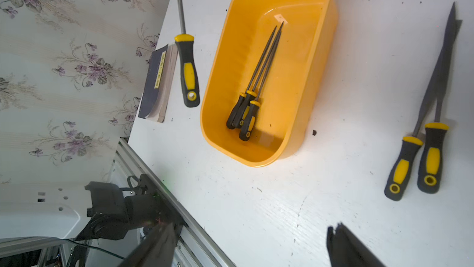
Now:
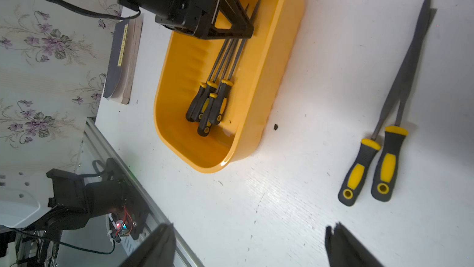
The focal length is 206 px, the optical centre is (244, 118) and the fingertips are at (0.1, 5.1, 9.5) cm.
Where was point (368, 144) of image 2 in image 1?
[410, 141]
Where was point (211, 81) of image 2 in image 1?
[250, 90]
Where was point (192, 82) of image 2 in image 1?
[231, 93]
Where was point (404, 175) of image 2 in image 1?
[449, 167]
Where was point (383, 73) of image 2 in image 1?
[417, 77]
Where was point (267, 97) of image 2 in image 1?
[308, 103]
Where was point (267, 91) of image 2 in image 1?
[308, 98]
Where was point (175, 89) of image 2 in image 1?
[218, 98]
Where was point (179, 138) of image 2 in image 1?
[223, 141]
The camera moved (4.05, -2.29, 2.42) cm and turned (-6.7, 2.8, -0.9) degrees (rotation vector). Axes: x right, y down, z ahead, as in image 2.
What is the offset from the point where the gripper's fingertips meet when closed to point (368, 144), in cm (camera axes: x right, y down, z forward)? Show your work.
In image 1: (410, 141)
Lens distortion: small
Corrected for the turn = (410, 141) rotated by (6.7, -2.8, 0.9) degrees = (393, 119)
Parallax in x = 393 - 368 = 25 px
Pixels from centre = 393 - 244 = 149 px
Depth = (focal length · move right - pixels from centre · move ahead) / parallax = (206 · 4.05 - 149 · 2.42) / 25 = (834.3 - 360.58) / 25 = 473.72 / 25 = 18.9 cm
Right of the camera ≈ 11.4 cm
Down from the camera ≈ 2.2 cm
From the fingertips = (right, down, depth) - fingertips = (11.4, 2.2, 18.9) - (0.1, 5.1, 9.5) = (11.3, -2.9, 9.4) cm
If I closed now, would that point be between the fingertips? no
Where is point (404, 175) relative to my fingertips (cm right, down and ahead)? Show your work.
In image 1: (449, 167)
Lens distortion: small
Corrected for the turn = (449, 167) rotated by (6.7, -2.8, 0.9) degrees = (425, 143)
Parallax in y = 143 - 175 = -32 px
Pixels from centre = 143 - 118 = 25 px
Depth = (focal length · move down - pixels from centre · move ahead) / parallax = (206 · (-2.29) - 25 · 2.42) / (-32) = (-471.74 - 60.5) / (-32) = -532.24 / (-32) = 16.6 cm
Right of the camera ≈ 12.9 cm
Down from the camera ≈ 4.3 cm
From the fingertips = (right, down, depth) - fingertips = (12.9, 4.3, 16.6) - (0.1, 5.1, 9.5) = (12.8, -0.8, 7.1) cm
If I closed now, would that point be between the fingertips? no
